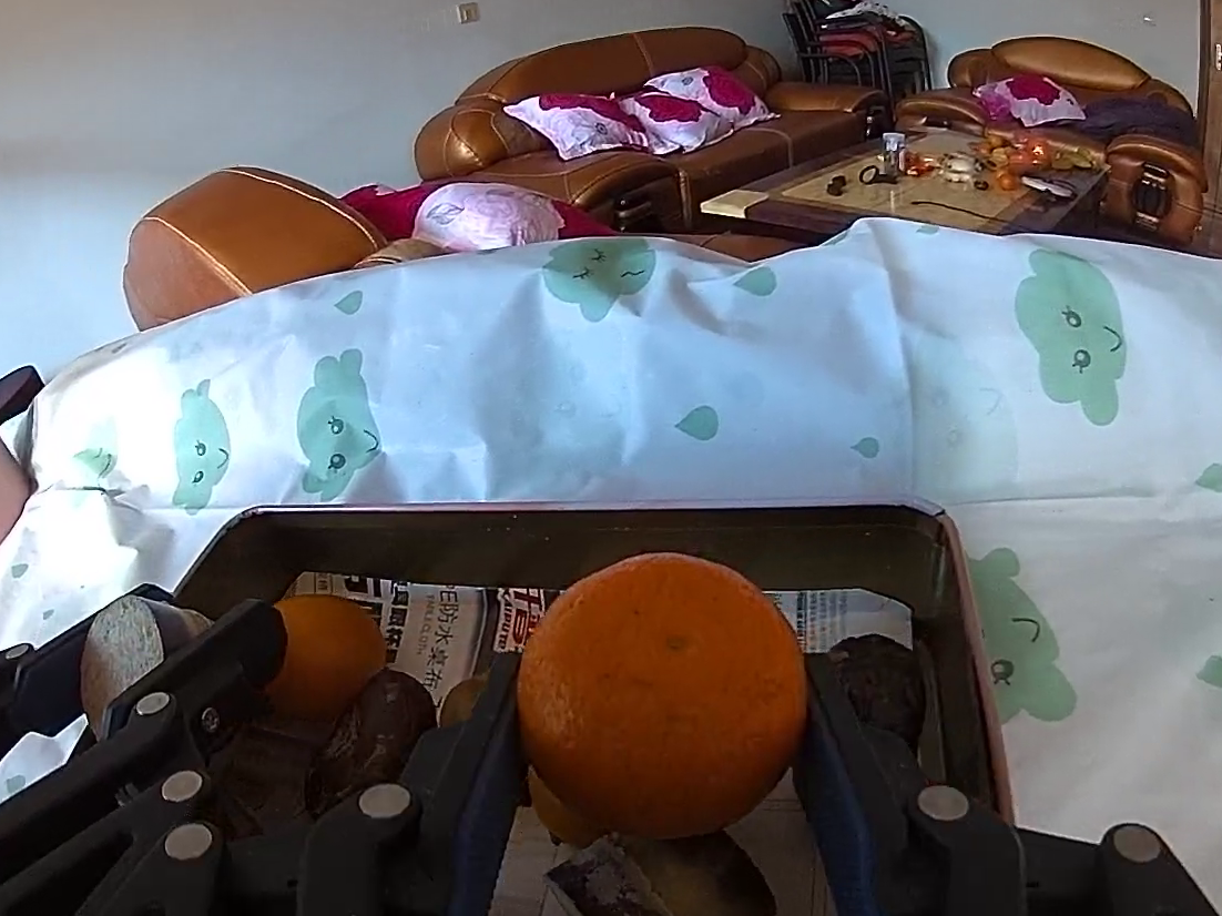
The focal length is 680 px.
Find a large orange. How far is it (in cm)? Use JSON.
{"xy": [664, 677], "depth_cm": 9.5}
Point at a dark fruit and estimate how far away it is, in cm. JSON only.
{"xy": [878, 668], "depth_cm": 13.4}
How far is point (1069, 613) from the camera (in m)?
0.165
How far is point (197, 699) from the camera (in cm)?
10.3
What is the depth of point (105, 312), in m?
1.643
